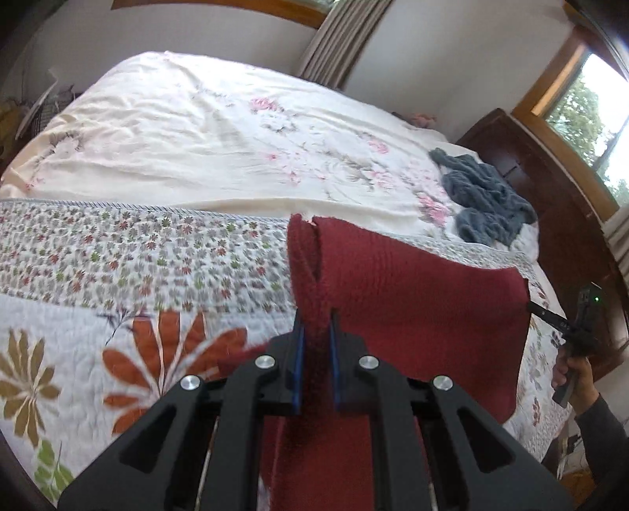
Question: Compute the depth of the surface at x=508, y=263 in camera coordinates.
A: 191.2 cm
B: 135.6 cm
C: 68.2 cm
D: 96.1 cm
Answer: C

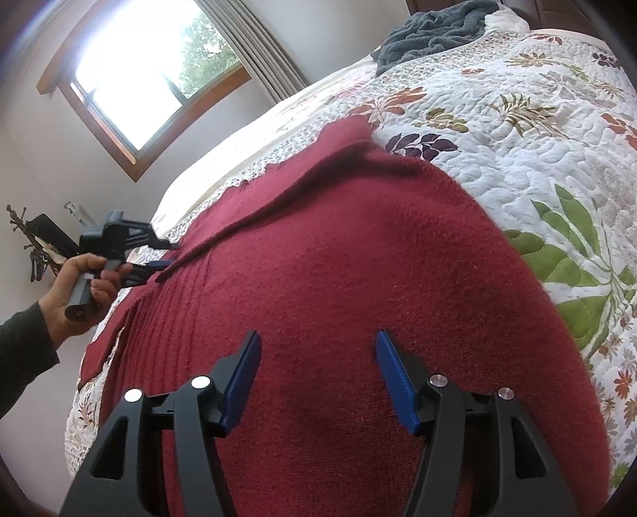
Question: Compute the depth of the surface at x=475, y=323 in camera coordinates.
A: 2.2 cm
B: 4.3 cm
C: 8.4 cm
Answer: C

